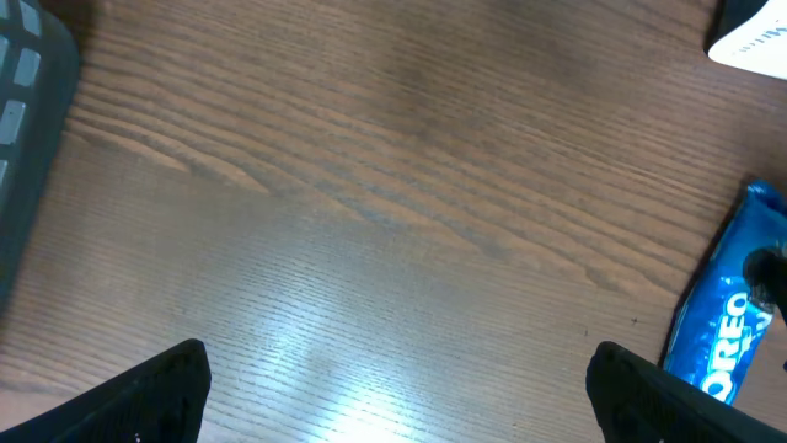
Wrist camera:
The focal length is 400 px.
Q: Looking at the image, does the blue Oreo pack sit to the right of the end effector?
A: Yep.
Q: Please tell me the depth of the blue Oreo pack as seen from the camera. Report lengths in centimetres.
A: 28.7 centimetres.
